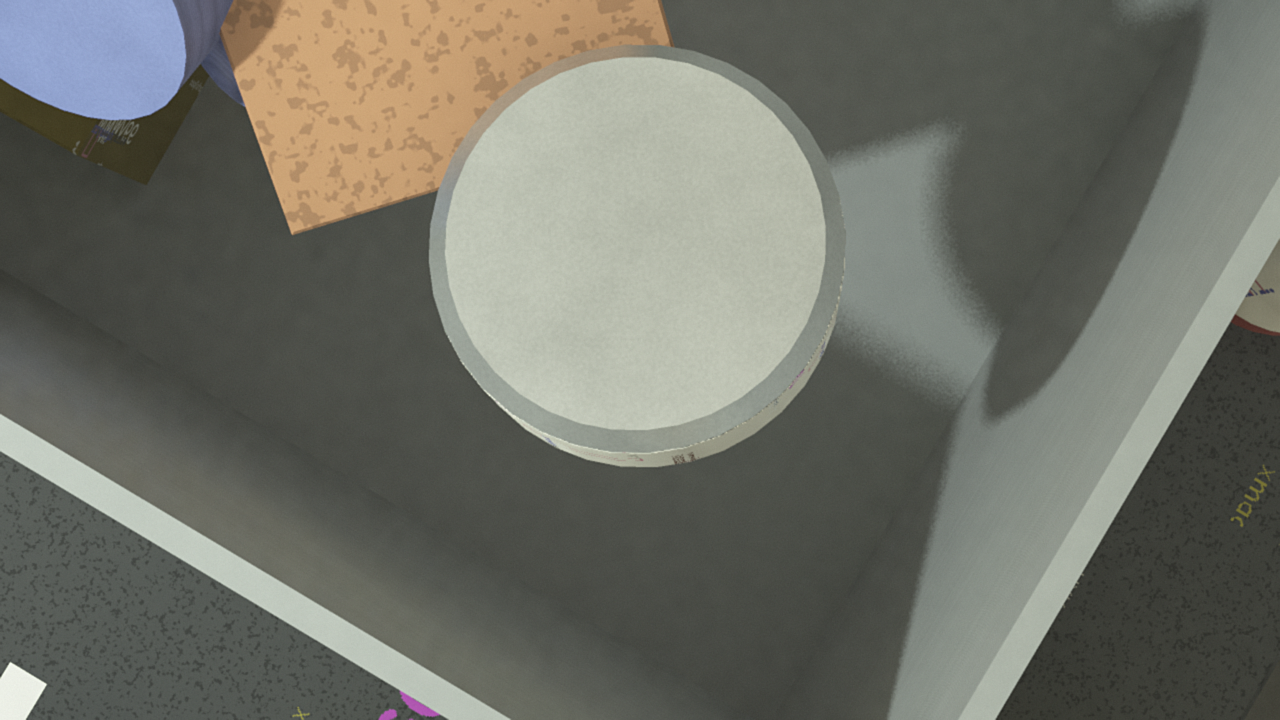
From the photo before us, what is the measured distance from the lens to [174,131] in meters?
0.591

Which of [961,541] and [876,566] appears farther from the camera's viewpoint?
[876,566]

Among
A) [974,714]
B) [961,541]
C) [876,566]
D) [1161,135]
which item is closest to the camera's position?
[974,714]

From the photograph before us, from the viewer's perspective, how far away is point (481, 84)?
1.465 feet

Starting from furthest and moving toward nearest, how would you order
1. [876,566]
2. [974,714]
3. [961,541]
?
[876,566] > [961,541] > [974,714]

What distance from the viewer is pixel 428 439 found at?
59.3 centimetres

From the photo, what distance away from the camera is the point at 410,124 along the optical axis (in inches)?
17.64

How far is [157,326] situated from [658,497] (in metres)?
0.155

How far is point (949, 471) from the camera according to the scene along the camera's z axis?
0.542 meters

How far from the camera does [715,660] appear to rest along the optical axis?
592 millimetres

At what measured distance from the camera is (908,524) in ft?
1.826

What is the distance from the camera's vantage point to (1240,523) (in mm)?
596

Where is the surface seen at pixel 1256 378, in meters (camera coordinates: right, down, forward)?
(0.181, 0.005, 0.596)

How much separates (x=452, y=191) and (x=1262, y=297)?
0.244m

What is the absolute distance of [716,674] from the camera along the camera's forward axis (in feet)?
1.942

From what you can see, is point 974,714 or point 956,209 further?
point 956,209

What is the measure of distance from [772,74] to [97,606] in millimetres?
252

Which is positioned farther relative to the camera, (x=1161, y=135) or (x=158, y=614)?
(x=158, y=614)

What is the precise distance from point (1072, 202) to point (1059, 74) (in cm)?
3.8

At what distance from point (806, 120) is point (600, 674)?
0.608ft

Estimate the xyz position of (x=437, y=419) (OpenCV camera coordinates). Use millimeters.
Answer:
(-59, 17, 593)

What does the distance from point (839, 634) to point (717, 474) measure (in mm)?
62

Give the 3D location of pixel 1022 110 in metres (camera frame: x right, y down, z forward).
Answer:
(0.112, -0.073, 0.595)
